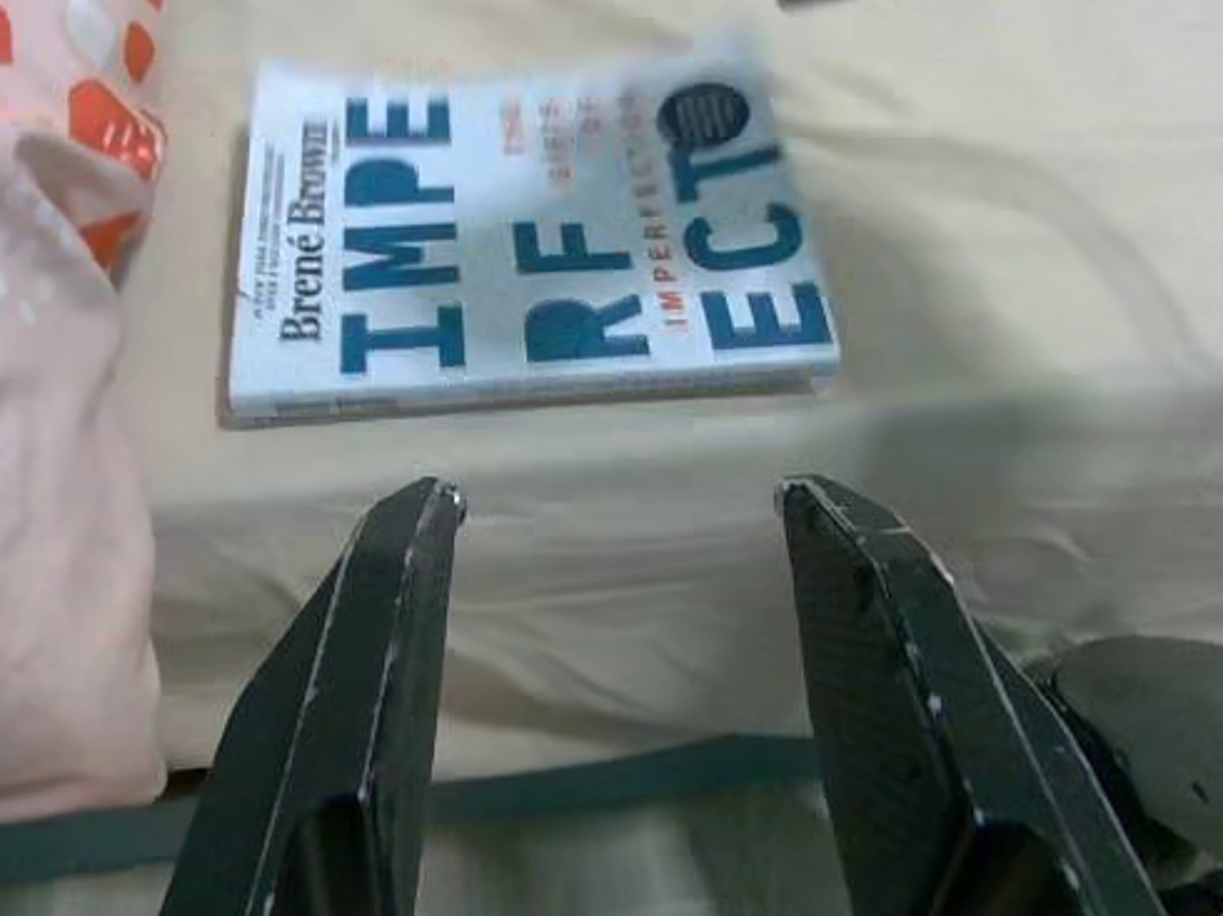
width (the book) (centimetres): 19
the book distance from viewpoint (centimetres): 35
